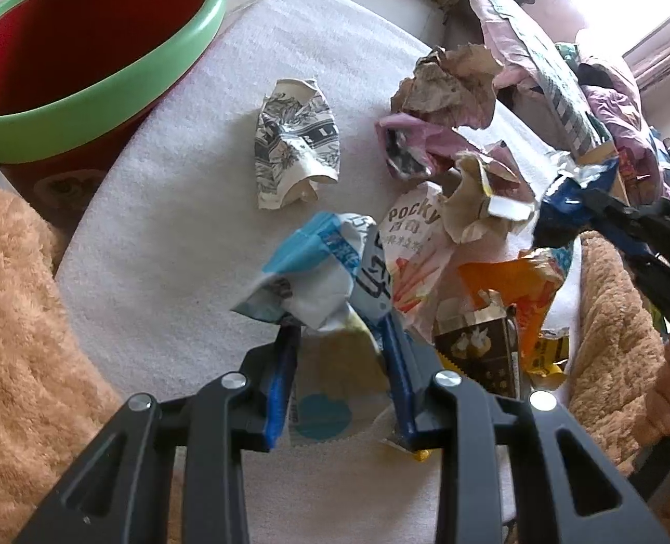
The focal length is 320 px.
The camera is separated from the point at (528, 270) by 0.211 m.
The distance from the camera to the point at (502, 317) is 0.178 m.
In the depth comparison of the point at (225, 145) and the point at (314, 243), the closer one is the point at (314, 243).
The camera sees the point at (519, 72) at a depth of 0.530 m.
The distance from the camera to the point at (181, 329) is 0.139 m.
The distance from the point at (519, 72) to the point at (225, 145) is 0.710 m.
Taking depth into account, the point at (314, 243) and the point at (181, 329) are 0.088 m apart.
